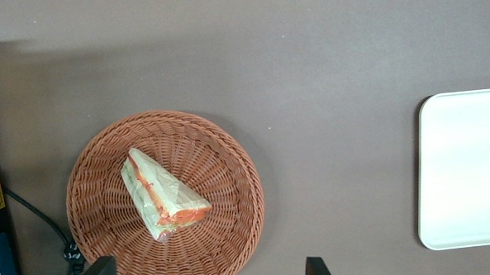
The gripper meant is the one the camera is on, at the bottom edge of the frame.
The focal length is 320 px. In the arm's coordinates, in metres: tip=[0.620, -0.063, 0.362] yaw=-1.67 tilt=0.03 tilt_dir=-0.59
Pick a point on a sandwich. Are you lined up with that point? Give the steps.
Sandwich: pixel (163, 196)
Spot straight below the gripper: (225, 163)
Offset right in the picture ≈ -0.079 m
Offset up in the picture ≈ -0.029 m
Picture right, in the arm's axes = (cos(yaw), sin(yaw)) = (cos(-1.67), sin(-1.67)) = (-0.099, -0.995)
Picture up, in the arm's axes = (-sin(yaw), cos(yaw)) = (0.995, -0.099)
Move = offset right * picture right + offset up * picture up = -0.079 * (-0.099, -0.995) + (-0.029) * (0.995, -0.099) = (-0.021, 0.081) m
Goal = tip + move = (0.620, -0.063) + (-0.021, 0.081) = (0.599, 0.018) m
Length of the move = sqrt((-0.021)^2 + 0.081^2) = 0.084 m
Lined up (within 0.02 m)? 0.084 >= 0.02, so no
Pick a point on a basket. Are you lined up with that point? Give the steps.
Basket: pixel (219, 246)
Spot straight below the gripper: (225, 163)
Offset right in the picture ≈ -0.012 m
Offset up in the picture ≈ -0.139 m
Picture right, in the arm's axes = (cos(yaw), sin(yaw)) = (cos(-1.67), sin(-1.67)) = (-0.099, -0.995)
Picture up, in the arm's axes = (-sin(yaw), cos(yaw)) = (0.995, -0.099)
Move = offset right * picture right + offset up * picture up = -0.012 * (-0.099, -0.995) + (-0.139) * (0.995, -0.099) = (-0.137, 0.026) m
Goal = tip + move = (0.620, -0.063) + (-0.137, 0.026) = (0.483, -0.037) m
Length of the move = sqrt((-0.137)^2 + 0.026^2) = 0.139 m
Lined up (within 0.02 m)? 0.139 >= 0.02, so no
